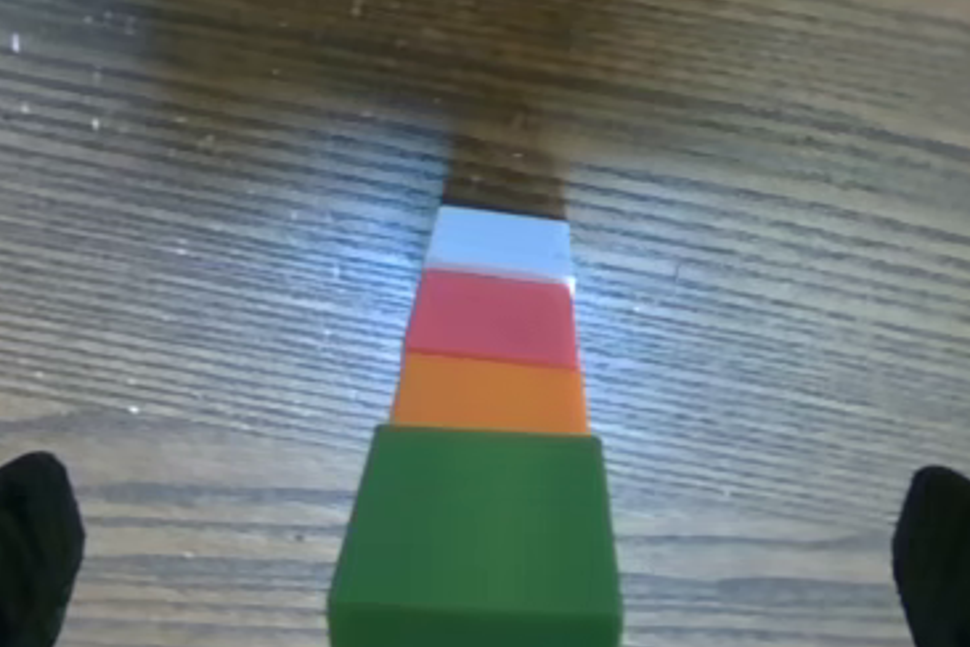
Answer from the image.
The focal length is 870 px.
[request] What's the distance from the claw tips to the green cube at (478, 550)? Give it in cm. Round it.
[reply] It measures 1 centimeter.
